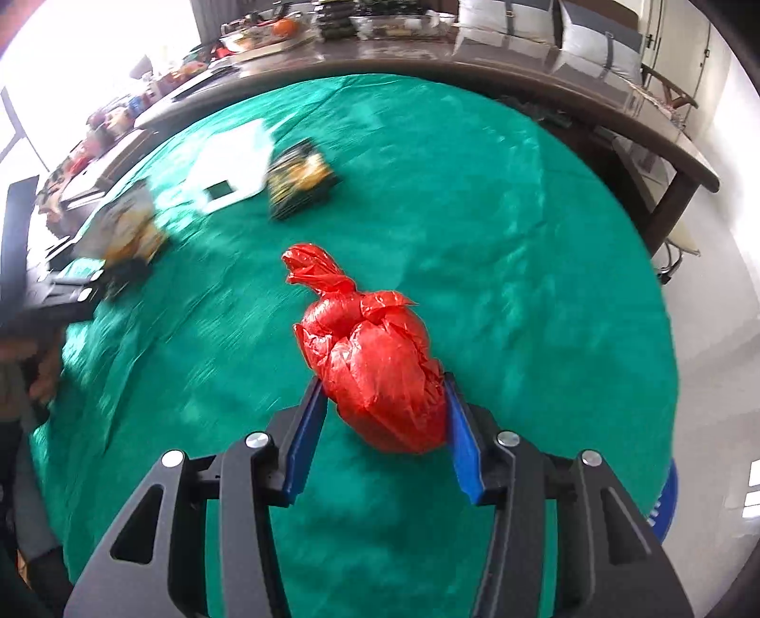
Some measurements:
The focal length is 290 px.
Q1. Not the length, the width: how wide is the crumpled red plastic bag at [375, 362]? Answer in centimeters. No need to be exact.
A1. Just about 5 centimeters.

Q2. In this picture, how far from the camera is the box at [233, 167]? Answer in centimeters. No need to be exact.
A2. 17 centimeters from the camera.

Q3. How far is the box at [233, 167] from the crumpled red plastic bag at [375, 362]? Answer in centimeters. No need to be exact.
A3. roughly 18 centimeters

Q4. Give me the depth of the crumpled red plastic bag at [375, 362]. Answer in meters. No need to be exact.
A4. Looks like 0.10 meters.

